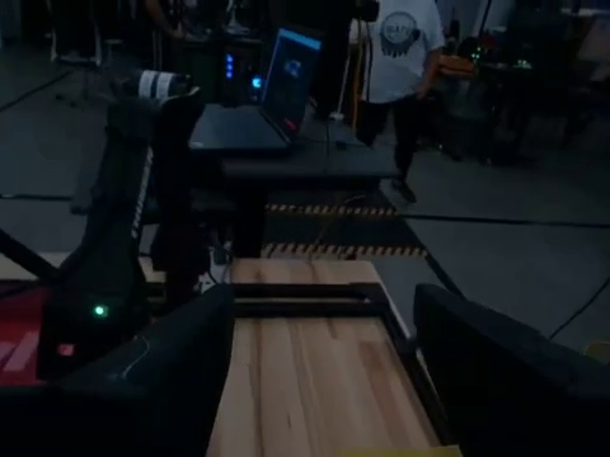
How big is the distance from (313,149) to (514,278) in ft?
6.820

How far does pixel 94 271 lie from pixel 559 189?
475.3 cm

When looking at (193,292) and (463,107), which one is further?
(463,107)

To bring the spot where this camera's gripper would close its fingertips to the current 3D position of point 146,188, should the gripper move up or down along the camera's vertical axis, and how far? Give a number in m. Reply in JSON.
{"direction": "up", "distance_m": 0.055}

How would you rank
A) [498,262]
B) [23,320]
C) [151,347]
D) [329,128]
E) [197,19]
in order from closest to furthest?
[151,347], [23,320], [329,128], [498,262], [197,19]

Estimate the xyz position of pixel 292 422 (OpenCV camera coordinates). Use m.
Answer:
(-0.017, 0.261, 0.552)

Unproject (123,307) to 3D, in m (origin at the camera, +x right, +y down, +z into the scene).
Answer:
(-0.143, 0.063, 0.318)

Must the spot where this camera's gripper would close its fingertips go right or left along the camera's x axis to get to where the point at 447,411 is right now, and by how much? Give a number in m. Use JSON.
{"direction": "right", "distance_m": 0.025}

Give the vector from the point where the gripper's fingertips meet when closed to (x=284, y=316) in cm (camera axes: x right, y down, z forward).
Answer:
(-4.4, 13.8, 62.3)

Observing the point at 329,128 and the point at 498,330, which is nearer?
the point at 498,330

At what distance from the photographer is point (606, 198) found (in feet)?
13.652

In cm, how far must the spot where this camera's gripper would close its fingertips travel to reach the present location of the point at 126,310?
26.2

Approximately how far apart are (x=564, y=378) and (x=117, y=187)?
358 millimetres

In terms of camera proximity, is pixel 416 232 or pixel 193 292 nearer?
pixel 193 292

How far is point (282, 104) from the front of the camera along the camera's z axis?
1.090m

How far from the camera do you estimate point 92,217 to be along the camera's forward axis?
1.118 feet

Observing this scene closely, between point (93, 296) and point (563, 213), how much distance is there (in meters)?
4.145

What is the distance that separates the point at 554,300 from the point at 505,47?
3.181m

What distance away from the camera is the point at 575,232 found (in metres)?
3.377

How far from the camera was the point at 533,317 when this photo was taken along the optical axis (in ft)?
7.520

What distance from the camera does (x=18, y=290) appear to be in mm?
603

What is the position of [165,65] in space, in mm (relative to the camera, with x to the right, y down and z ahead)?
(-1248, -1460, 3628)

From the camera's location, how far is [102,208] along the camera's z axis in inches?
13.52

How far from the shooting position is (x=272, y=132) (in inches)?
43.17

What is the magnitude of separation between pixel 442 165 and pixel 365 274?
12.546 ft

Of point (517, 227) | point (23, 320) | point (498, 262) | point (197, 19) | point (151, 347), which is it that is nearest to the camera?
point (151, 347)

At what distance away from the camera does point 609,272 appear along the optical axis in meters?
2.892
